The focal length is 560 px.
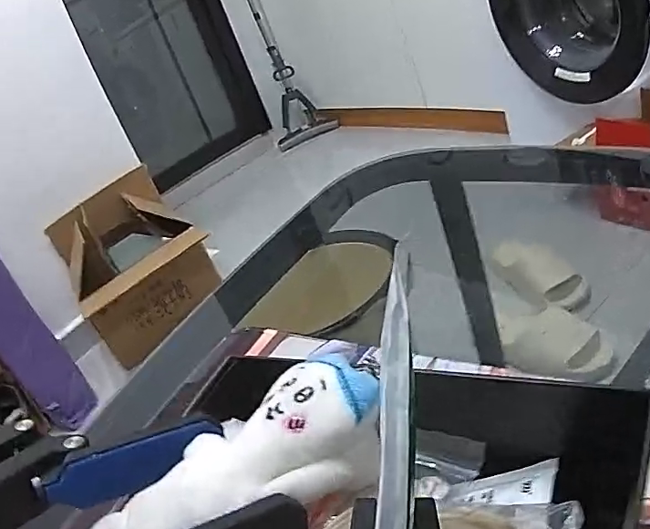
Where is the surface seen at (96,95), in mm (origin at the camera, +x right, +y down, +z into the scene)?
(-634, -491, 1418)

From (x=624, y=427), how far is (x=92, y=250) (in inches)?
51.24

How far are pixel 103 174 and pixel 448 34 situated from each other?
109.9 centimetres

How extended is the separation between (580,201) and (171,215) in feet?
3.413

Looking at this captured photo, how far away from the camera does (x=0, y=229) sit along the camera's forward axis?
134.5 centimetres

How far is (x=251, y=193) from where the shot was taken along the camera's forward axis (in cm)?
209.4

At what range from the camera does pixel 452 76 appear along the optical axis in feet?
5.697

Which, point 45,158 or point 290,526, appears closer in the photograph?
point 290,526

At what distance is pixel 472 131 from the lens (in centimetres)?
181.2

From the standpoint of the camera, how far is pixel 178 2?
213.3 cm

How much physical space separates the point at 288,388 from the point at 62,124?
1485mm

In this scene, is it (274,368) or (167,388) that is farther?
(167,388)

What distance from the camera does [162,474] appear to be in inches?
6.40

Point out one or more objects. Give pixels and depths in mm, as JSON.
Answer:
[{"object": "open black box", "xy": [619, 480], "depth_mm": 149}, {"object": "flat grey printed pouch", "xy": [391, 471], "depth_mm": 90}]

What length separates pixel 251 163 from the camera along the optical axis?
242.1 cm

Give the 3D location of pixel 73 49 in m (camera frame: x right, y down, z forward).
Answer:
(-0.688, -0.613, 1.345)

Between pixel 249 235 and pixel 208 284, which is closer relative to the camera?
pixel 208 284

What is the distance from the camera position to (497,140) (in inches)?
66.94
